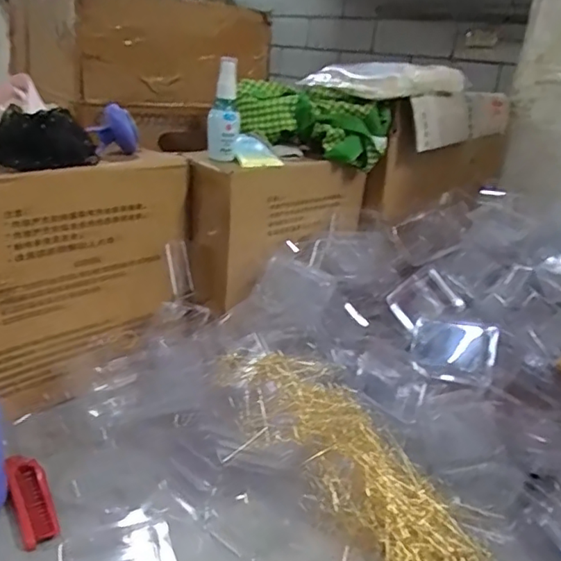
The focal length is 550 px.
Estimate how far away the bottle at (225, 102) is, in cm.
68.3
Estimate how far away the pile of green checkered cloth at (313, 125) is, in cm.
78.4
